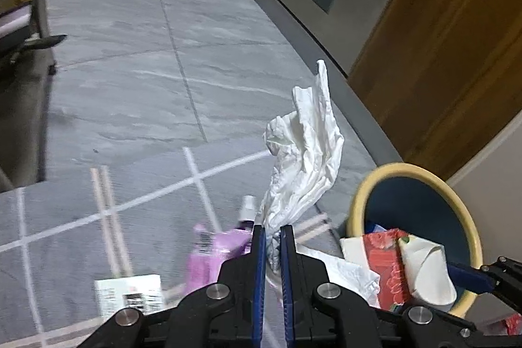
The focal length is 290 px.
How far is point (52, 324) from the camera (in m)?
0.21
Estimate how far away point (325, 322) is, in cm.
6.6
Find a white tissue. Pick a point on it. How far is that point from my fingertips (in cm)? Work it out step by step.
Where the fingertips would meet: at (272, 241), depth ≈ 13.1 cm
White tissue: at (304, 139), depth ≈ 12.0 cm
Forward = object depth − fingertip depth = 12.0 − 13.1 = -1.1 cm
Right of the fingertips ≈ 1.3 cm
Down from the fingertips ≈ -4.6 cm
Straight-line distance = √(forward² + right² + down²) = √((-1.1)² + 1.3² + (-4.6)²) = 4.9 cm
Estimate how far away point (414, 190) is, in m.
0.46
